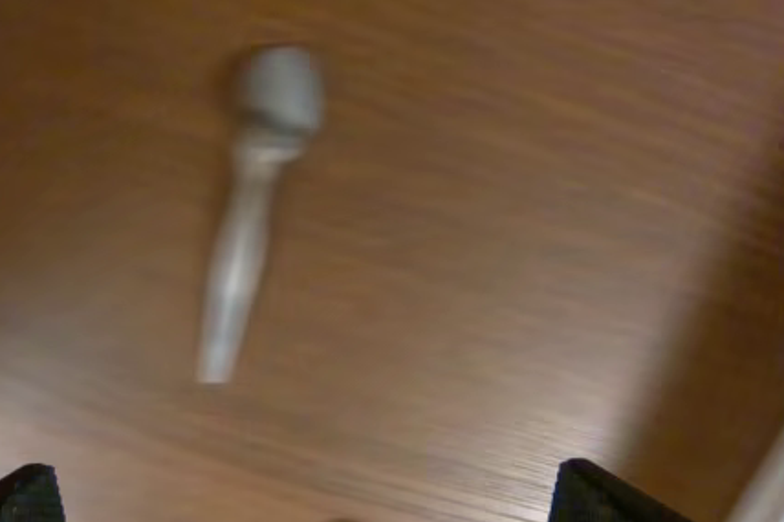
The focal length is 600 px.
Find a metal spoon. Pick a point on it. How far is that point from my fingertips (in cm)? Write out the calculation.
Where the fingertips would meet: pixel (305, 494), depth: about 9.5 cm
Metal spoon: pixel (283, 81), depth: about 21.7 cm
Ahead = object depth - fingertip depth = 21.7 - 9.5 = 12.2 cm
Right of the fingertips: about -0.9 cm
Down from the fingertips: about -10.8 cm
Total distance = sqrt(ahead^2 + right^2 + down^2) = sqrt(12.2^2 + (-0.9)^2 + (-10.8)^2) = 16.3 cm
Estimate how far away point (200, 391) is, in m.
0.261
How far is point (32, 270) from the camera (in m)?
0.247
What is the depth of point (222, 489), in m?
0.277
